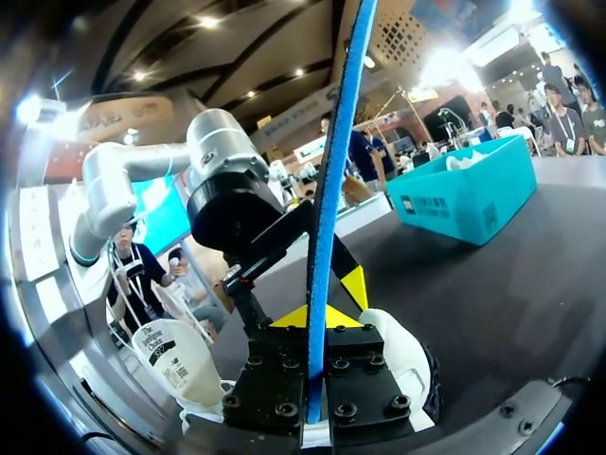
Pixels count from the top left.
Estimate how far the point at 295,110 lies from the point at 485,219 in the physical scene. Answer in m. 6.961 m.
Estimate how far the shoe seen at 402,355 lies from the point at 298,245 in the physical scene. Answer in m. 1.222 m.
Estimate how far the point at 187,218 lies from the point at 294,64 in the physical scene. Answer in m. 6.123 m.
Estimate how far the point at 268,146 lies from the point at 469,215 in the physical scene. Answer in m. 6.998 m.
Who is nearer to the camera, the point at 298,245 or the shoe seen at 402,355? The shoe seen at 402,355.
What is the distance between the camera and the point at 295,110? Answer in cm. 578.3 cm.
